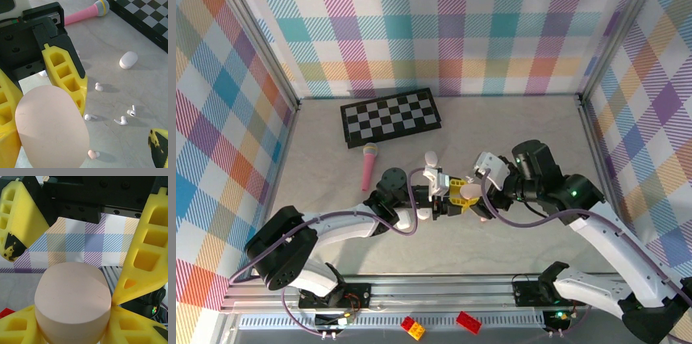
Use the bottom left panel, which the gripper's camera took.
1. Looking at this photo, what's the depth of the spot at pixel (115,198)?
115 mm
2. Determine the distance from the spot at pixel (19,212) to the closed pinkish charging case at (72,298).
85 mm
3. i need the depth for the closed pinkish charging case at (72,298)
67 mm
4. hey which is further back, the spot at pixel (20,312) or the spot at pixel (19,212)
the spot at pixel (19,212)
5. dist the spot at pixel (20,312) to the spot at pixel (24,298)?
424 mm
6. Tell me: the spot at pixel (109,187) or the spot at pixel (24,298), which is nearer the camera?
the spot at pixel (109,187)
